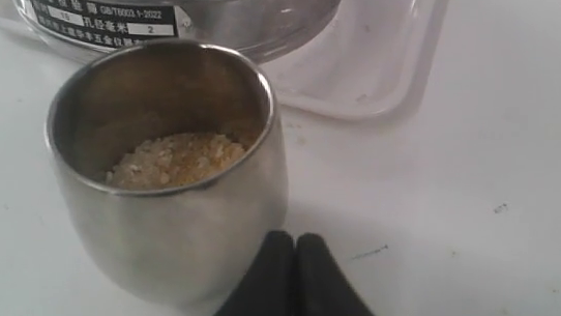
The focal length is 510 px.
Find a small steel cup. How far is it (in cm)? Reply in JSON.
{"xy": [175, 245], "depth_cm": 15.5}
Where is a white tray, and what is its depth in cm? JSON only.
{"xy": [352, 74], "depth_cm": 29.2}
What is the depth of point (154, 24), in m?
0.24
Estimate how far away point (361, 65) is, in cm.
29.7
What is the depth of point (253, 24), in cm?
25.2
